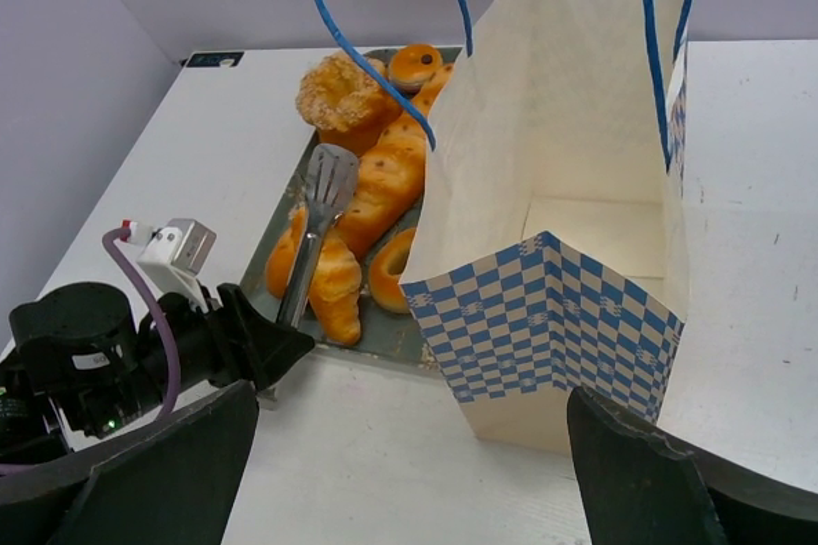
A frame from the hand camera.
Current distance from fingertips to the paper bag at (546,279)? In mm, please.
The gap is 157 mm.
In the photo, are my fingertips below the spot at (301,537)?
No.
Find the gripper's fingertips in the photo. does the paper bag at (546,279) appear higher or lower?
The paper bag at (546,279) is higher in the photo.
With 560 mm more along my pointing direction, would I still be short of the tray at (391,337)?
no
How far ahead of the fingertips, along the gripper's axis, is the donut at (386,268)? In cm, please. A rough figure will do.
Something like 33 cm.
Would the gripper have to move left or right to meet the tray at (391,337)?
From what I can see, left.
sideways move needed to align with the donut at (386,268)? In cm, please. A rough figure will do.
About 4 cm to the left.
